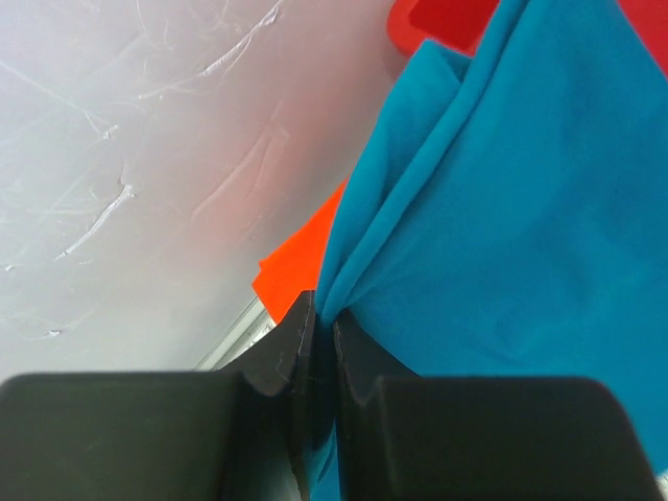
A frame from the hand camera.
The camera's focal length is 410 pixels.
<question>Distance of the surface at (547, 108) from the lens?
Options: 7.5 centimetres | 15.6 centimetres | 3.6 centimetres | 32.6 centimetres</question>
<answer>15.6 centimetres</answer>
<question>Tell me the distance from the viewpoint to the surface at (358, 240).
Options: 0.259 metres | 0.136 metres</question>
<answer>0.136 metres</answer>
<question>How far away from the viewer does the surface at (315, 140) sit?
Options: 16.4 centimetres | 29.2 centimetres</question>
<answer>29.2 centimetres</answer>
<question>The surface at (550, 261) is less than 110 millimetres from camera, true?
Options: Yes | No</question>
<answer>No</answer>
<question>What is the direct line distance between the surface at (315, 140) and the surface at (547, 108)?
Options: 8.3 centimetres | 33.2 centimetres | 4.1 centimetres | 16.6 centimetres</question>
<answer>16.6 centimetres</answer>
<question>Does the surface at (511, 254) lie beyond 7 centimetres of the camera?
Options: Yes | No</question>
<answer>Yes</answer>
